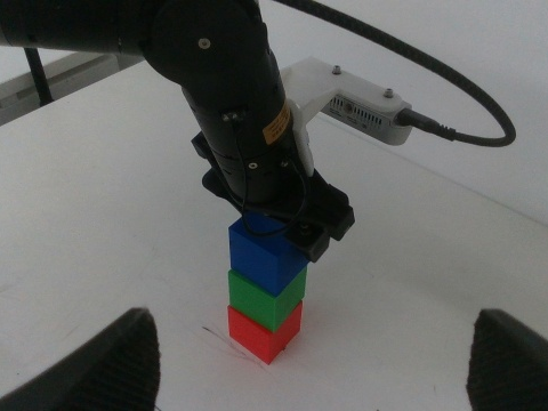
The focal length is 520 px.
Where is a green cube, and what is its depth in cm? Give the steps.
Location: (268, 308)
Edges: (229, 301), (302, 299)
Apparent size = sqrt((302 - 229)**2 + (301 - 299)**2) = 73 px
Real size ~ 6.5 cm
Distance from the camera = focal length * real size / apparent size = 520 * 6.5 / 73 = 46.3 cm
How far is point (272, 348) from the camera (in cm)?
47.2
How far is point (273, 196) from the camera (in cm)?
33.8
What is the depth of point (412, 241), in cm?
60.9
